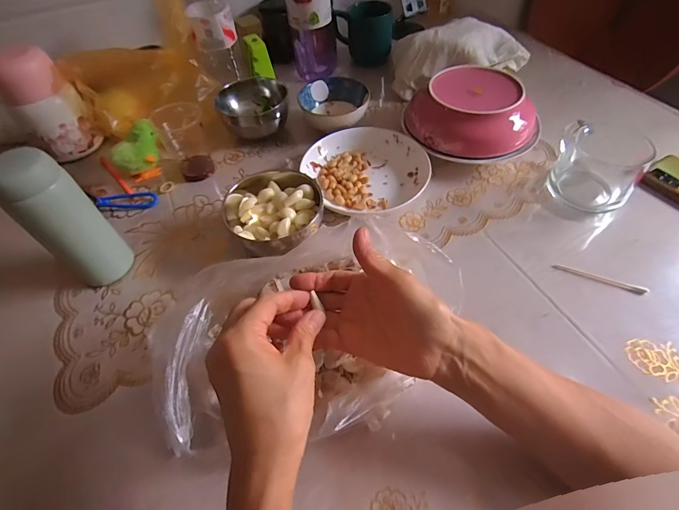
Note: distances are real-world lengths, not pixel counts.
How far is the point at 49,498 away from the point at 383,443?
29.7 cm

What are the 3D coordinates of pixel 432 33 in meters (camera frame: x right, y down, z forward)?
(0.159, -0.379, 0.622)

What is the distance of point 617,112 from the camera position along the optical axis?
64.4 centimetres

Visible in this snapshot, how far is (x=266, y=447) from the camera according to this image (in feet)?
0.683

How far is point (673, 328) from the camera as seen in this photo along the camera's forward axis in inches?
14.34

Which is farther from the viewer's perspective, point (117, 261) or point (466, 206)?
point (466, 206)

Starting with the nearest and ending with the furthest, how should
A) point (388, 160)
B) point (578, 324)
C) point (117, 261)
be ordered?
point (578, 324), point (117, 261), point (388, 160)

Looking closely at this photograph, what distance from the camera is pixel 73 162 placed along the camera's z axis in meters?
0.601

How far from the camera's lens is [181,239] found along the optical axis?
48.4 centimetres

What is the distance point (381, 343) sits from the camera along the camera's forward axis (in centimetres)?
29.5

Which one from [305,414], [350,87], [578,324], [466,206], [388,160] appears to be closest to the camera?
[305,414]

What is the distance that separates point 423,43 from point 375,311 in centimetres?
51.6

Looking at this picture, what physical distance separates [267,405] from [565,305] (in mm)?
336

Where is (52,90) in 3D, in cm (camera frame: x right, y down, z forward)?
(-42.1, -24.1, 53.2)

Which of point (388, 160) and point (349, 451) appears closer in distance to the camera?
point (349, 451)

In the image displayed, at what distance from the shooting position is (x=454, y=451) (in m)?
0.324

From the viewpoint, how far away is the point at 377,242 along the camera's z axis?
1.177 feet

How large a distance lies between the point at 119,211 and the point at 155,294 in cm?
17.3

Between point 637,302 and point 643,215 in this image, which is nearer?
point 637,302

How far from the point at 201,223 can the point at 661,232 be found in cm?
58.2

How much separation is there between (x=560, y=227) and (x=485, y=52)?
0.348 metres

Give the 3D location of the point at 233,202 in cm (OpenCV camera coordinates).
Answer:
(-13.4, -6.6, 46.0)

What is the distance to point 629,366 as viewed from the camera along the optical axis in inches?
13.74
